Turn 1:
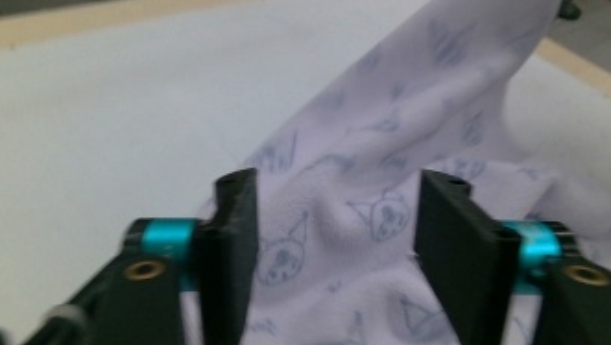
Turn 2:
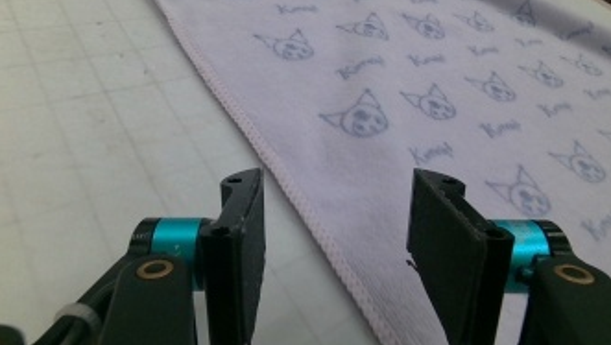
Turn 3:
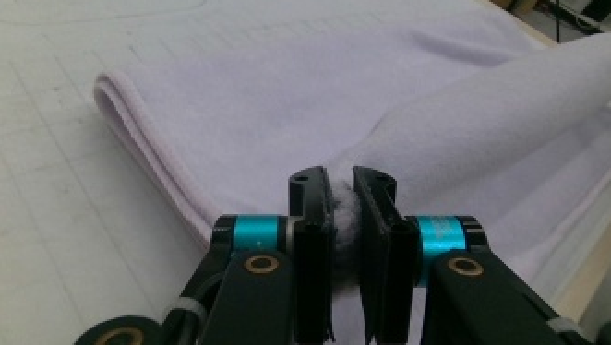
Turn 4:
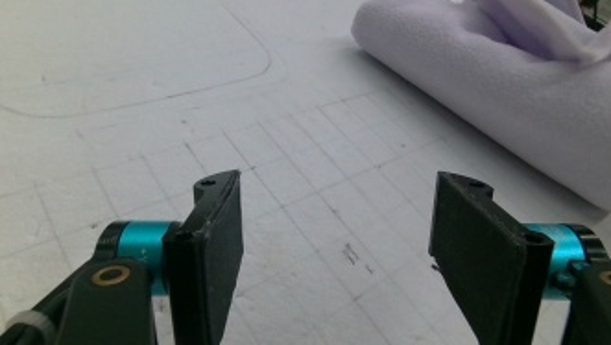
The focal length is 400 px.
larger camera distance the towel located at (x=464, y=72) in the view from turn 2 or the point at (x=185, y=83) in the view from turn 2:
the towel located at (x=464, y=72) in the view from turn 2
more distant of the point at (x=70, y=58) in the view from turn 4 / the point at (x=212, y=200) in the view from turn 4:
the point at (x=70, y=58) in the view from turn 4
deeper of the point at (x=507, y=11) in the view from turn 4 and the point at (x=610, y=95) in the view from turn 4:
the point at (x=507, y=11) in the view from turn 4
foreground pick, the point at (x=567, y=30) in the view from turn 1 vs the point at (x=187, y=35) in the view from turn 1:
the point at (x=187, y=35) in the view from turn 1
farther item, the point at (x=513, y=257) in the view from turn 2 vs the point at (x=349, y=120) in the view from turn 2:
the point at (x=349, y=120) in the view from turn 2
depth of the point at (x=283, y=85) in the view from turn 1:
28.2 centimetres
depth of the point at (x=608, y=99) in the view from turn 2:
27.4 centimetres
